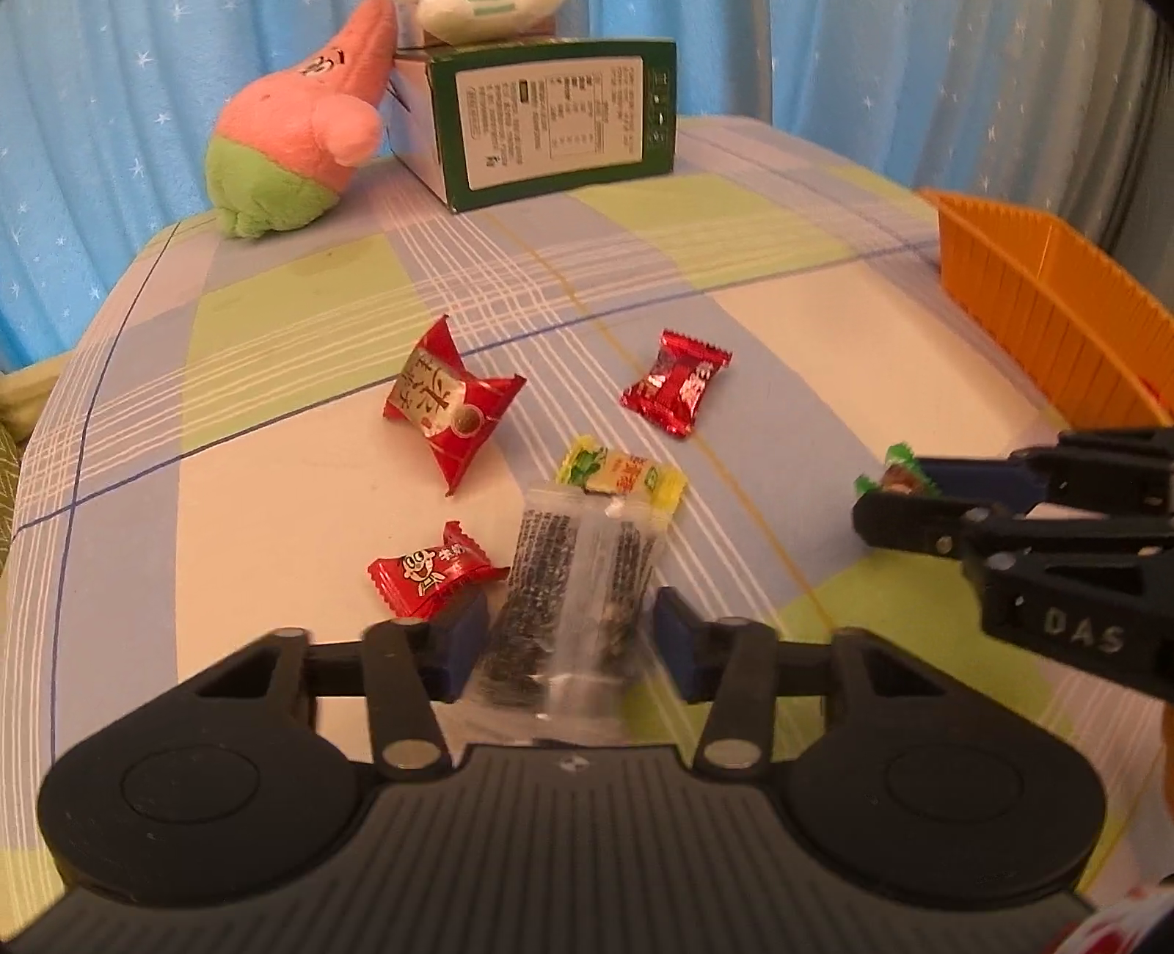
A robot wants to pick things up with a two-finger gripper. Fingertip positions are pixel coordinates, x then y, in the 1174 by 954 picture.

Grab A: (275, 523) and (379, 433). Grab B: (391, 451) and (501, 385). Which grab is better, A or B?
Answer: B

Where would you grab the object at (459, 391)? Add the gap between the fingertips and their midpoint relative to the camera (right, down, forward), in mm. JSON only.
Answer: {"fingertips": [[379, 460], [506, 373]], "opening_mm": 67, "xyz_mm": [-52, -20, 220]}

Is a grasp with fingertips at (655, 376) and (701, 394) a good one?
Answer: No

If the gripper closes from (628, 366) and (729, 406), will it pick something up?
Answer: Yes

